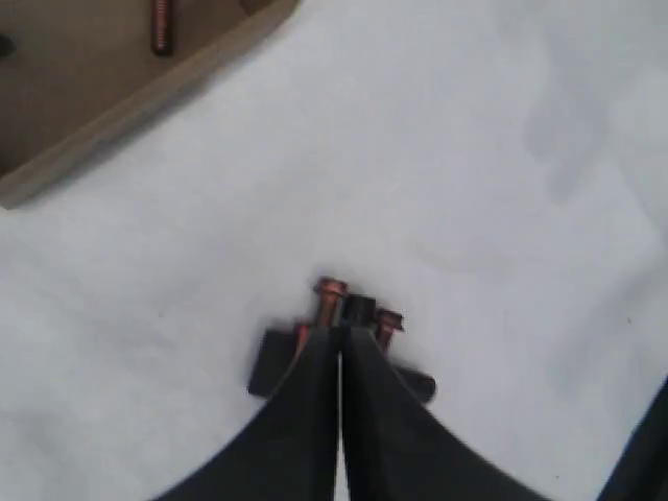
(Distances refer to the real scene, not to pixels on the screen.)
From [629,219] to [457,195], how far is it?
0.166m

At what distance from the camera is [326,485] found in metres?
0.065

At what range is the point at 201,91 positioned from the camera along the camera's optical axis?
25.5 cm

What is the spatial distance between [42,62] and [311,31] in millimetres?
131

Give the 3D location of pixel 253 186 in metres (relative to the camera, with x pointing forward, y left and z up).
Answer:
(0.268, 0.042, 0.022)

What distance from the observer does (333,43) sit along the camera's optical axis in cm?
28.6

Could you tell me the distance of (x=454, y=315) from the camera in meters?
0.328

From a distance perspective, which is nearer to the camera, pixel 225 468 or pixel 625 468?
pixel 225 468

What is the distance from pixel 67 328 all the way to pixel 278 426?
7.55 inches

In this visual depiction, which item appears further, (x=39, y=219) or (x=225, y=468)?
(x=39, y=219)

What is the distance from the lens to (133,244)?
0.243 m

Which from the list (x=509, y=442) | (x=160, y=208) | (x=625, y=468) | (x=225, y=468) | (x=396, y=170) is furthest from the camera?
(x=625, y=468)

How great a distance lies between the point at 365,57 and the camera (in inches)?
11.66

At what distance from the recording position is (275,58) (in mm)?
271

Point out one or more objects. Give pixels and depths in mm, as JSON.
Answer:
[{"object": "reddish bolt shank", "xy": [163, 26], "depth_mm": 238}]

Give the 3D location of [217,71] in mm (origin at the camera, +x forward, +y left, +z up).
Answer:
(257, 58, 78)

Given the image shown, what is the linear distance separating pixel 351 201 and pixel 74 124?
14.3cm

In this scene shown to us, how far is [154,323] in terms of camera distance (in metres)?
0.248
